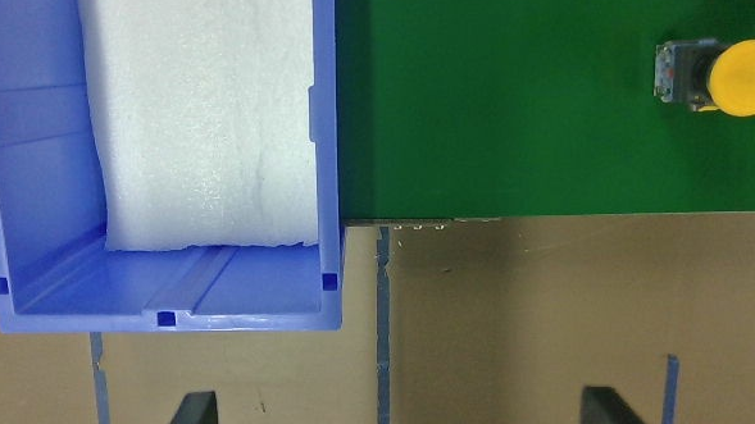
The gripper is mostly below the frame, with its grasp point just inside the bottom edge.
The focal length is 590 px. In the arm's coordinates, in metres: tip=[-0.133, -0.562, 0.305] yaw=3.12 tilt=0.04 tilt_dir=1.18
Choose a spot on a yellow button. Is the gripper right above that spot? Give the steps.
Yellow button: at (719, 80)
Going straight down, the gripper lands at: (375, 222)
Offset right in the picture ≈ 0.180 m
Offset up in the picture ≈ 0.088 m
Picture right, in the arm's axes = (cos(yaw), sin(yaw)) = (cos(3.12), sin(3.12)) = (-1.000, 0.022)
Picture up, in the arm's axes = (-sin(yaw), cos(yaw)) = (-0.022, -1.000)
Move = offset right · picture right + offset up · picture up = 0.180 · (-1.000, 0.022) + 0.088 · (-0.022, -1.000) = (-0.182, -0.084) m
Goal = tip + move = (-0.133, -0.562) + (-0.182, -0.084) = (-0.315, -0.646) m
Length of the move = √((-0.182)² + (-0.084)²) = 0.200 m
Lined up (within 0.02 m)? 0.200 ≥ 0.02, so no
